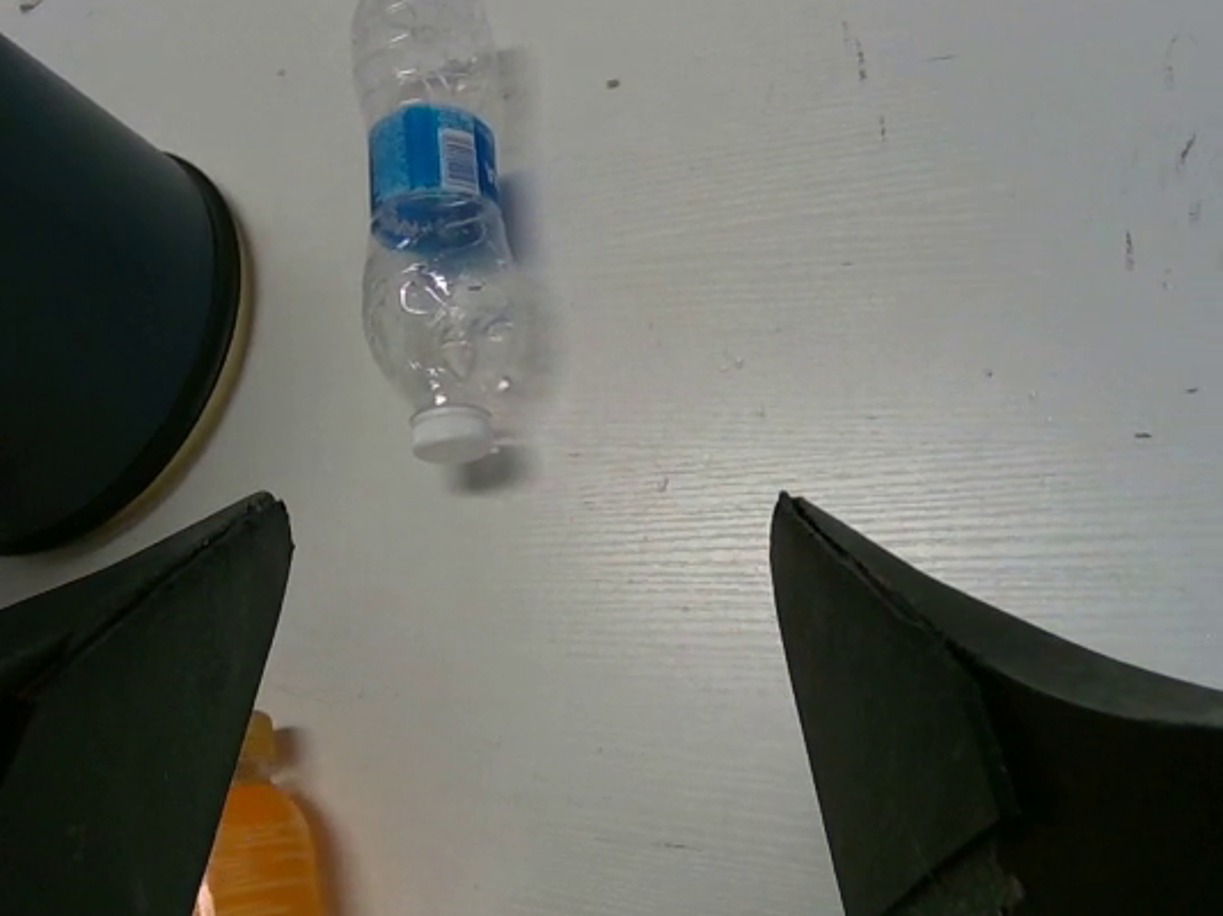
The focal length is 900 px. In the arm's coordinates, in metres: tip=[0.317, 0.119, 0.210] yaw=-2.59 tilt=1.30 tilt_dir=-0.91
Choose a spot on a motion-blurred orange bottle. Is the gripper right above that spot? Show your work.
Motion-blurred orange bottle: at (257, 903)
Spot straight below the gripper: (750, 661)
Offset right in the image ~ -0.175 m
Offset up in the image ~ -0.082 m
Image right, in the arm's axes = (cos(yaw), sin(yaw)) = (cos(-2.59), sin(-2.59)) = (-0.852, -0.524)
Image up, in the arm's axes = (-sin(yaw), cos(yaw)) = (0.524, -0.852)
Move = offset right * image right + offset up * image up = -0.175 * (-0.852, -0.524) + (-0.082) * (0.524, -0.852) = (0.106, 0.162) m
New position = tip + move = (0.317, 0.119) + (0.106, 0.162) = (0.423, 0.281) m
Length of the move = sqrt(0.106**2 + 0.162**2) = 0.194 m
Lined up (within 0.02 m)? 0.194 >= 0.02, so no
